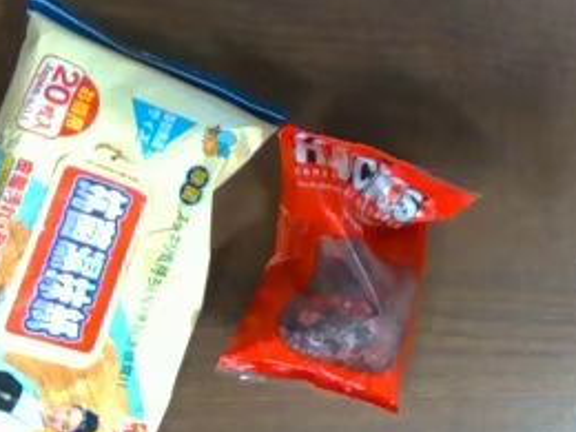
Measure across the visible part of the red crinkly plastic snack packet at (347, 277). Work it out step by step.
Physical span: about 12.4 cm
Edge pixels: (318, 387), (381, 153)
Span in the image = sqrt((381 - 318)^2 + (387 - 153)^2) = 242 px
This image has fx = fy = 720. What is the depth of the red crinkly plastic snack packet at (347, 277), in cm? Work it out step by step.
Distance = focal length * physical span / span in the image = 720 * 12.4 / 242 = 36.9 cm
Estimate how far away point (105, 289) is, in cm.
35.4
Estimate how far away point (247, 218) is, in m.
0.400
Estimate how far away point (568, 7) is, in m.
0.453
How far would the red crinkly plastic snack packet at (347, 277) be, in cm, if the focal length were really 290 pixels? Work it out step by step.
Distance = focal length * physical span / span in the image = 290 * 12.4 / 242 = 14.9 cm
